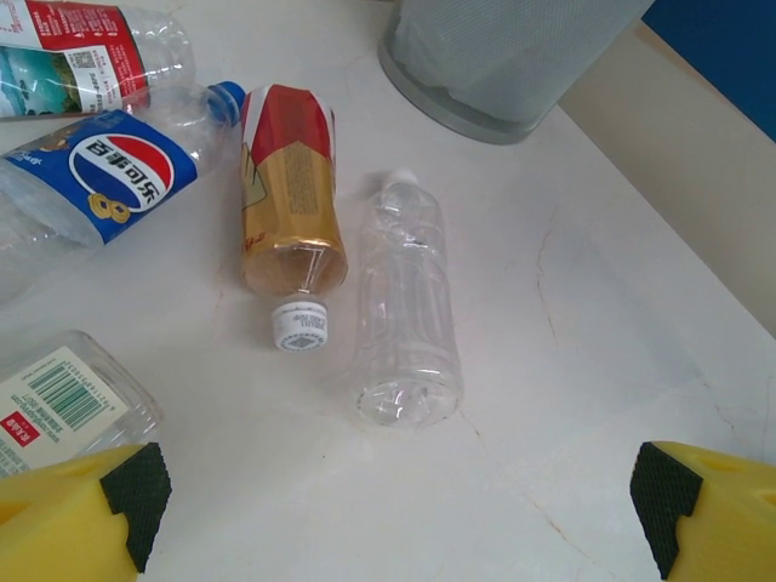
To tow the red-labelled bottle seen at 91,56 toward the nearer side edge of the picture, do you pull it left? yes
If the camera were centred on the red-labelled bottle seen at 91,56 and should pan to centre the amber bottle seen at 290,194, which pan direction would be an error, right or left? left
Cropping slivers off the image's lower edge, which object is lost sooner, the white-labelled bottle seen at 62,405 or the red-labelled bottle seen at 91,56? the white-labelled bottle
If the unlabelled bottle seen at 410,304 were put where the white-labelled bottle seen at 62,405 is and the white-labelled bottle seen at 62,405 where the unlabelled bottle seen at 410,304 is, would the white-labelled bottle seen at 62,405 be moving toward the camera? no
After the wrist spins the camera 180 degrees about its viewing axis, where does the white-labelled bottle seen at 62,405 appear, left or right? right
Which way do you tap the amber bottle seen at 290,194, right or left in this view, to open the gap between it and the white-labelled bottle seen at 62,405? right
